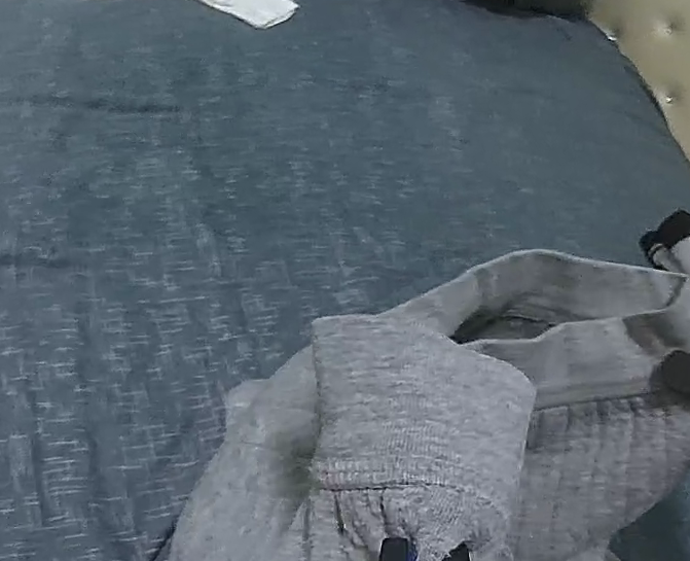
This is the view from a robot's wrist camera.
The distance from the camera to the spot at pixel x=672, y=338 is ten inches.
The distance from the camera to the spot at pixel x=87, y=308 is fourteen inches.
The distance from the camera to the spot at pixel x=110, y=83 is twenty inches.
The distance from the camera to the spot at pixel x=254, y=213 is nineteen inches.
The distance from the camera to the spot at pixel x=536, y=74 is thirty-five inches.
